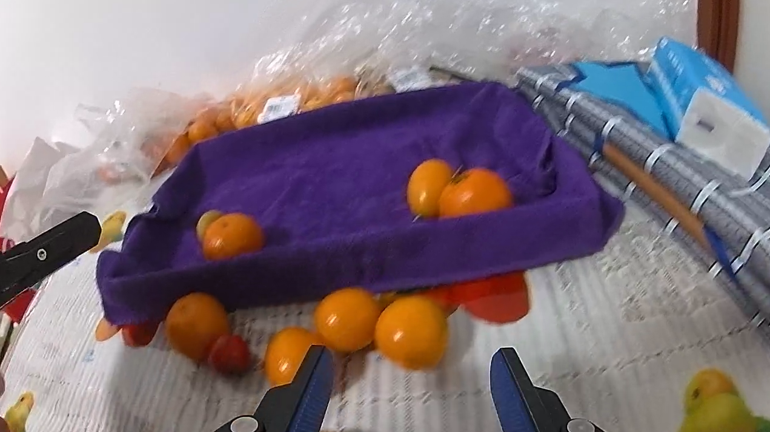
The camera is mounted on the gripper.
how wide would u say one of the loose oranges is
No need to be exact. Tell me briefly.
I'd say 3 centimeters.
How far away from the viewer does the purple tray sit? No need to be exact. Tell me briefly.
Somewhere near 20 centimeters.
